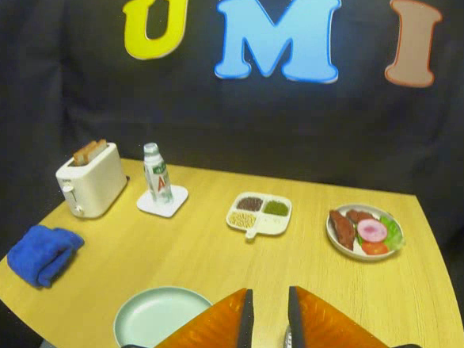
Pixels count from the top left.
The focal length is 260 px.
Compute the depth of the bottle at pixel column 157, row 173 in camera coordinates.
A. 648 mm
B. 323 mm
A. 648 mm

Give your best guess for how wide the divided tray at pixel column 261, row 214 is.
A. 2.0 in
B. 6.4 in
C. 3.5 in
B. 6.4 in

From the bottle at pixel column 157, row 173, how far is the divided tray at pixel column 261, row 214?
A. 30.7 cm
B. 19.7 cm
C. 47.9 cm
A. 30.7 cm

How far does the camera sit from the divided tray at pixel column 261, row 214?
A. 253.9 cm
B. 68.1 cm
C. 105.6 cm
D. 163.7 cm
B. 68.1 cm

